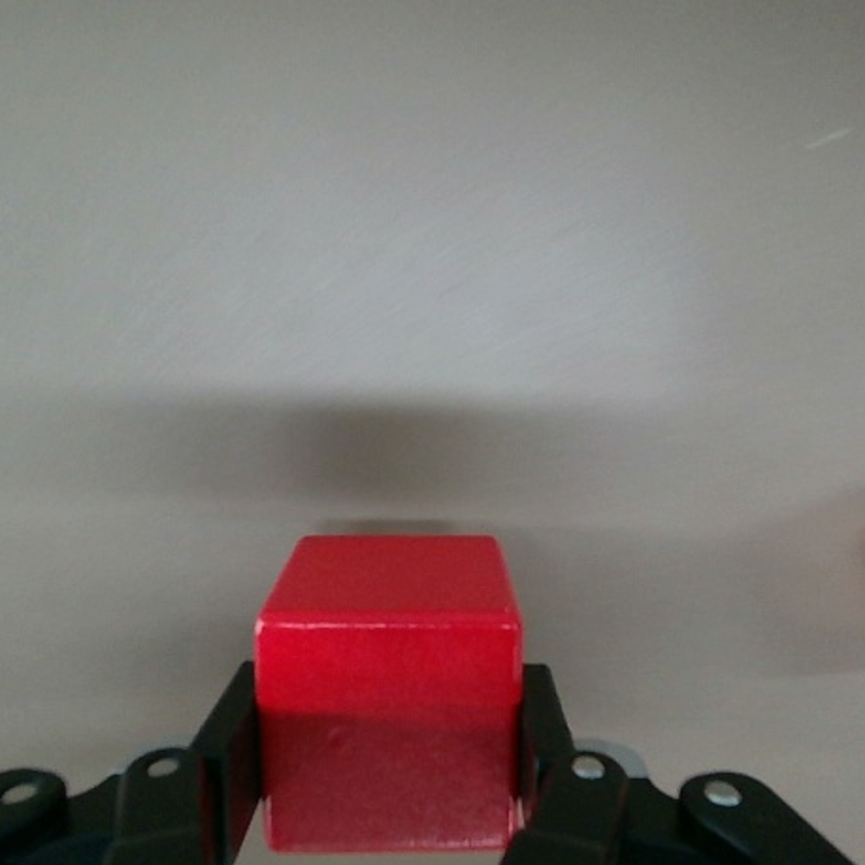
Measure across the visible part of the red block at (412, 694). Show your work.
Physical span ≈ 5.1 cm
Opposite edges: (257, 694), (522, 694)
Span in pixels = 522 - 257 = 265 px
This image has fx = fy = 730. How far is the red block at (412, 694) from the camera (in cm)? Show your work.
Depth = focal length * physical span / span in pixels = 730 * 5.1 / 265 = 14.0 cm
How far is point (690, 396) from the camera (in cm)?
23.8
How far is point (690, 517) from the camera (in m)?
0.241
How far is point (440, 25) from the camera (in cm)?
22.5
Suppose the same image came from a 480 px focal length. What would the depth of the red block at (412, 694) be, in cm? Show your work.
Depth = focal length * physical span / span in pixels = 480 * 5.1 / 265 = 9.2 cm
